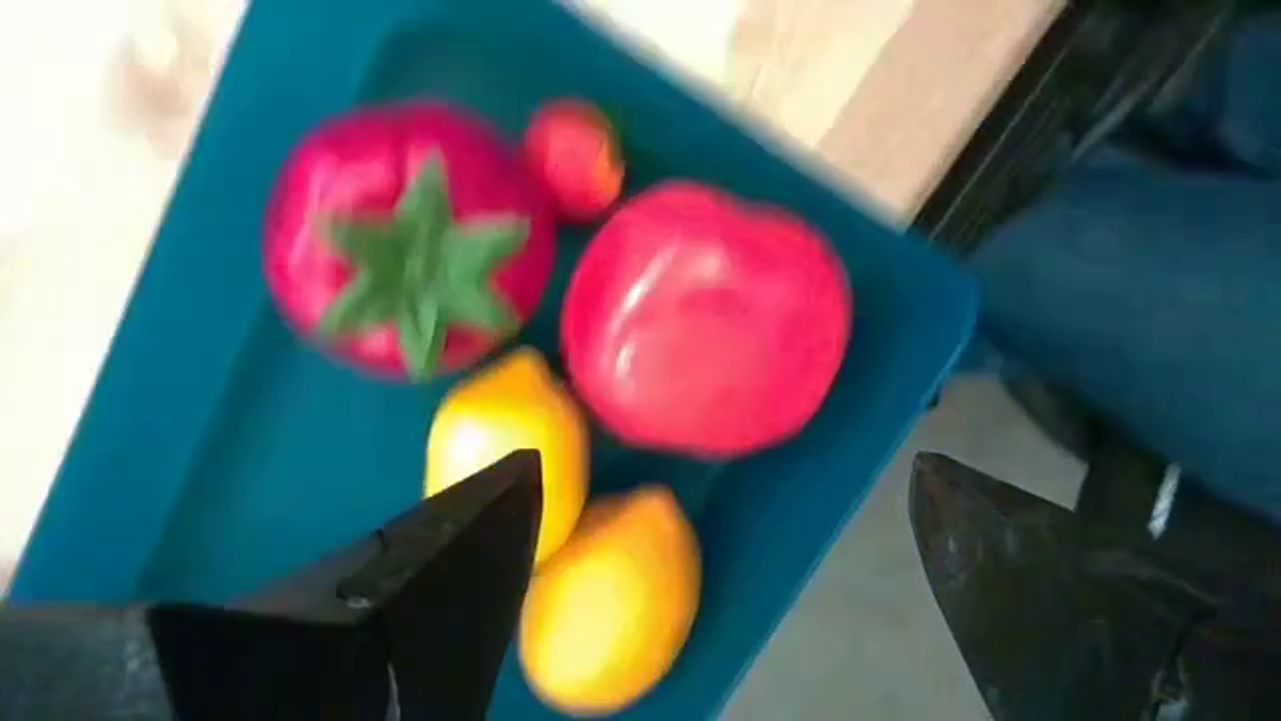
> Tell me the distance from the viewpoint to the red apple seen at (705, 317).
About 17.0 cm.
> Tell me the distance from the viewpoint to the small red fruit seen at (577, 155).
About 17.6 cm.
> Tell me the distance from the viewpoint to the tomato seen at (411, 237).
About 14.7 cm.
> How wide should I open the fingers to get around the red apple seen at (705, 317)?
About 8.0 cm.
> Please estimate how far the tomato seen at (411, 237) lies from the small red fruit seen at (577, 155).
About 5.3 cm.
